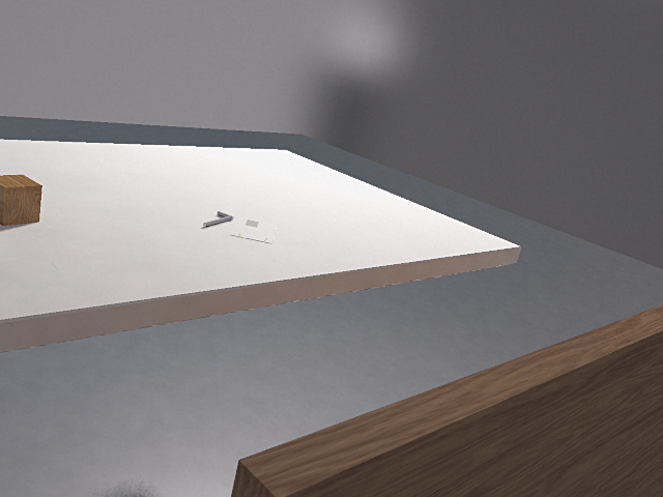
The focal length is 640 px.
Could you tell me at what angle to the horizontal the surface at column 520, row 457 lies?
90 degrees
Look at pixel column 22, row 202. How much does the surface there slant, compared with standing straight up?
0 degrees
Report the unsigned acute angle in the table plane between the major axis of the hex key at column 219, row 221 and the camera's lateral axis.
65 degrees
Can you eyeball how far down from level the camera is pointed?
18 degrees
